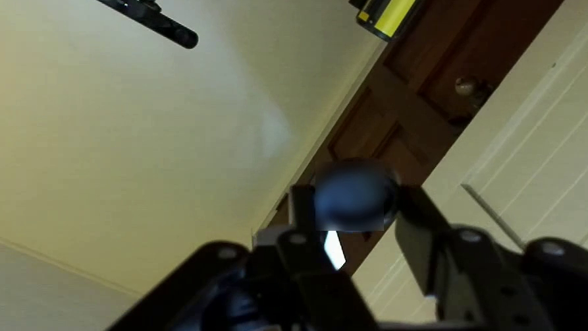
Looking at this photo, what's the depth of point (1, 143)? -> 1857 mm
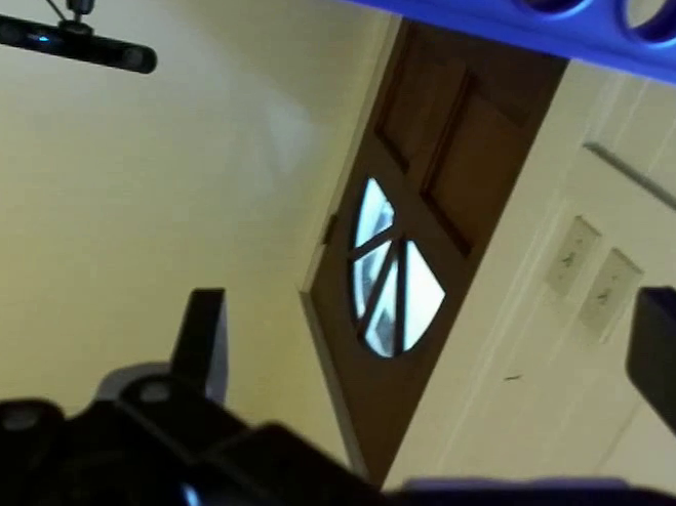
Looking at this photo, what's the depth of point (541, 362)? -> 1108 mm
